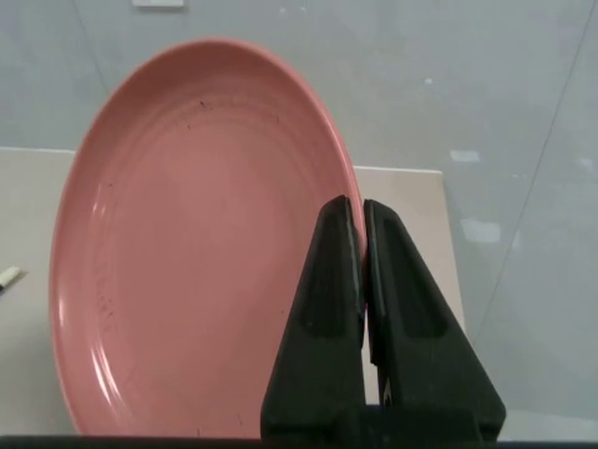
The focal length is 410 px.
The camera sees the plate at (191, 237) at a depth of 0.19 meters.
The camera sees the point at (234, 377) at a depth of 0.17 meters.
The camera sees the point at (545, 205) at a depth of 0.70 meters.
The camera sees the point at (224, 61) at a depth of 0.16 meters.
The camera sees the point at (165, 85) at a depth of 0.18 meters.
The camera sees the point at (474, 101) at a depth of 0.61 meters.
